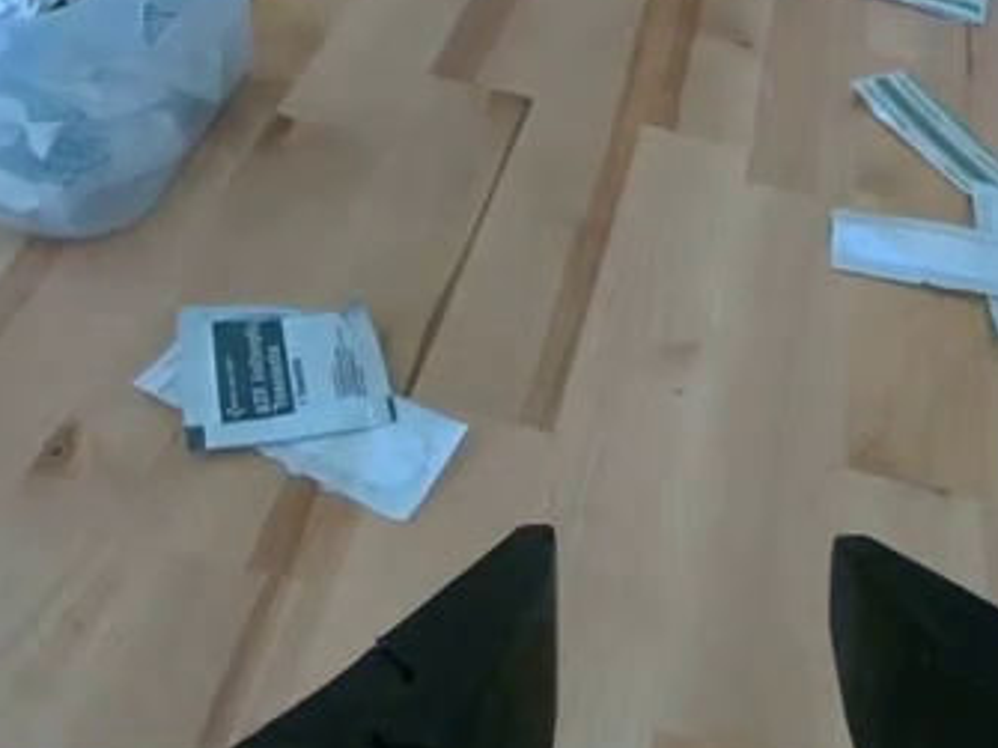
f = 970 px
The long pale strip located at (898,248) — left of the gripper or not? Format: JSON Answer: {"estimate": false}
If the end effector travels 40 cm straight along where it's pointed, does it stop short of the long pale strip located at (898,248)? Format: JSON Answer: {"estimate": false}
